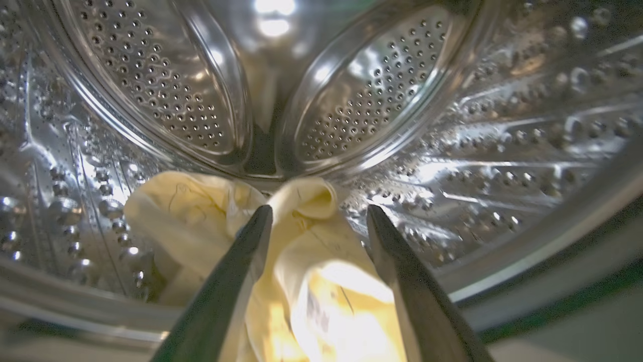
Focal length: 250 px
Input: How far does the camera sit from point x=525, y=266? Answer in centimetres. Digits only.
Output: 13.5
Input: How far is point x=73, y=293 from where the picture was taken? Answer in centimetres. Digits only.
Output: 13.6
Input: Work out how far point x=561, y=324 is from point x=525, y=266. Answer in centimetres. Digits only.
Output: 3.1
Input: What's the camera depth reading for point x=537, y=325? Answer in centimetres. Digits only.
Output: 11.8
